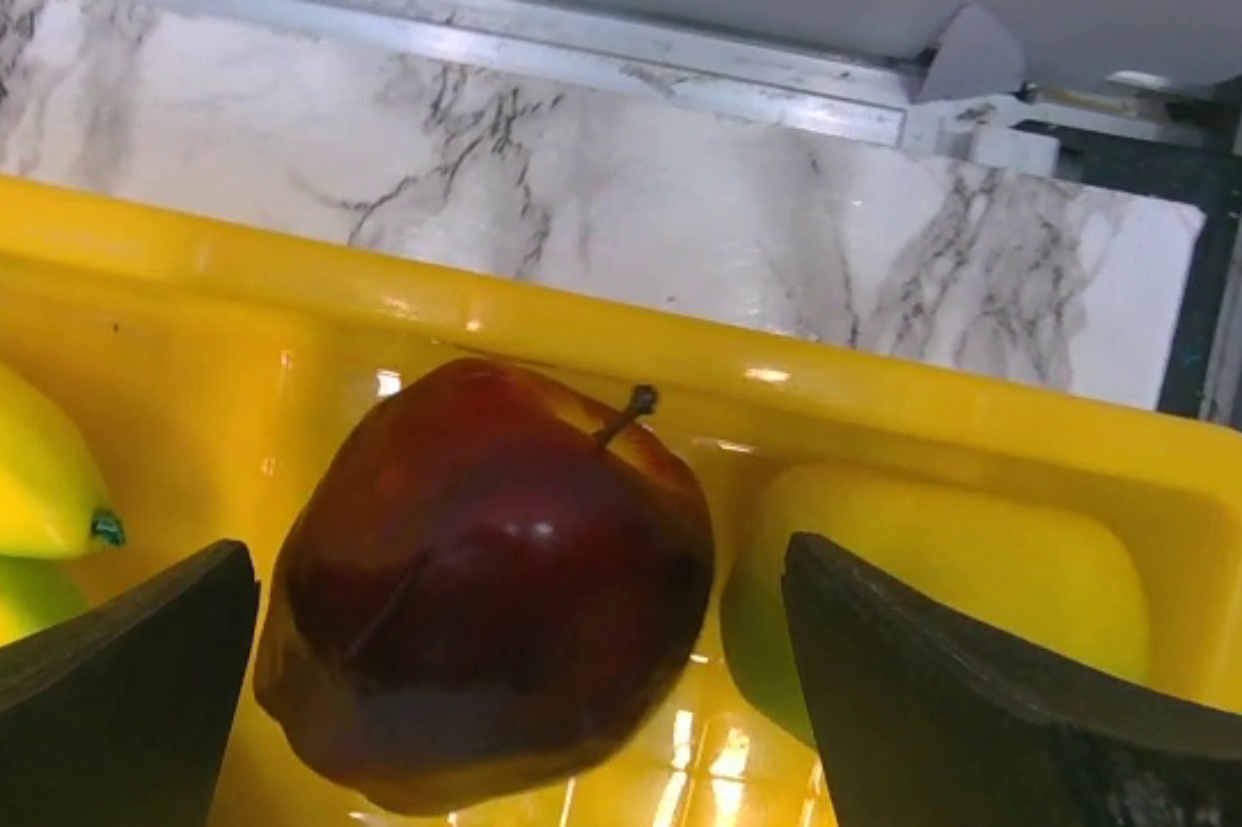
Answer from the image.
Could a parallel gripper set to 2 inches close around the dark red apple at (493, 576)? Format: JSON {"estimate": false}
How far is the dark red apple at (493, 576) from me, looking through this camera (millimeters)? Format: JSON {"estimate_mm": 131}
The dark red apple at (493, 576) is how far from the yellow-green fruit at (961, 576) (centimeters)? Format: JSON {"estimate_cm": 7}
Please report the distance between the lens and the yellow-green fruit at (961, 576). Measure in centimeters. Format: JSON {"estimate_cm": 14}
